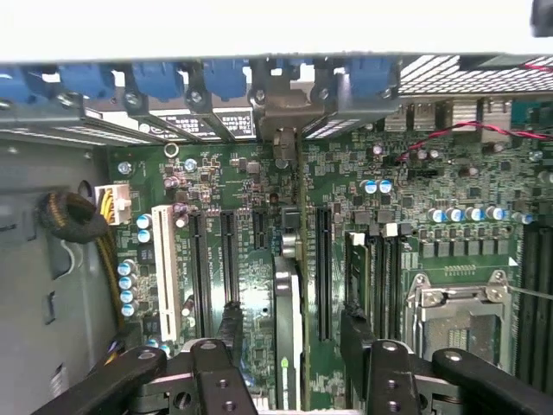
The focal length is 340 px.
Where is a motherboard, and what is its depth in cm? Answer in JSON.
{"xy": [411, 237], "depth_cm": 22.8}
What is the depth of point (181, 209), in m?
0.21
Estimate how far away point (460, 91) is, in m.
0.18
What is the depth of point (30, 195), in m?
0.15
